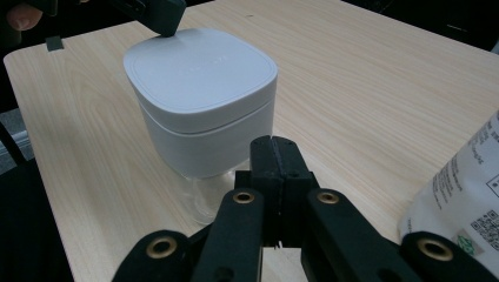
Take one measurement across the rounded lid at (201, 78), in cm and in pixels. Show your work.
Physical size ≈ 7.6 cm
Edges: (137, 96), (271, 59)
Size in pixels = √((271 - 137)² + (96 - 59)²) = 139 px
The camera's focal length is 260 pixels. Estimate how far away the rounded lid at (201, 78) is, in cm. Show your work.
Distance from the camera = focal length × physical size / size in pixels = 260 × 7.6 / 139 = 14.2 cm
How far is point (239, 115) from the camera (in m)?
0.130
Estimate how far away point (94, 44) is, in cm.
39.5
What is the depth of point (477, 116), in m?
0.295
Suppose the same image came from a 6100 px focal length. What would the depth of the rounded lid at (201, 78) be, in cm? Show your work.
Distance from the camera = focal length × physical size / size in pixels = 6100 × 7.6 / 139 = 333.5 cm
